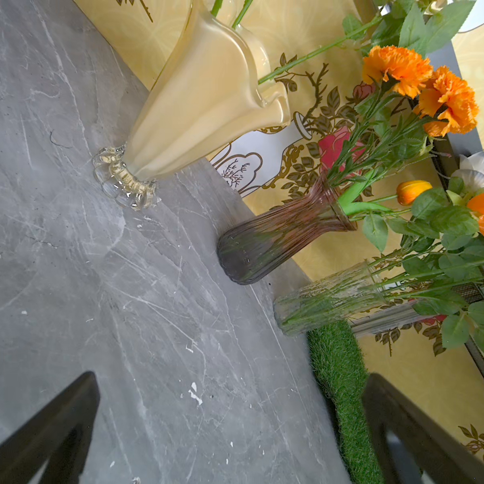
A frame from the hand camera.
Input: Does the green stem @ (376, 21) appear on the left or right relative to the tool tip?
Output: right
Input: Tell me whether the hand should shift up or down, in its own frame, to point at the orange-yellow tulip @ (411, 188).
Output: down
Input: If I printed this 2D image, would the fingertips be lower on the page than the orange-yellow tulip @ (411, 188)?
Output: yes
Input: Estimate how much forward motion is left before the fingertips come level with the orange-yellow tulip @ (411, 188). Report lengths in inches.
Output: around 12.3 inches
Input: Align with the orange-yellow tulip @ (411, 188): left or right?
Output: right
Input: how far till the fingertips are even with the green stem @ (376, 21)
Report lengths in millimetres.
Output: around 355 millimetres
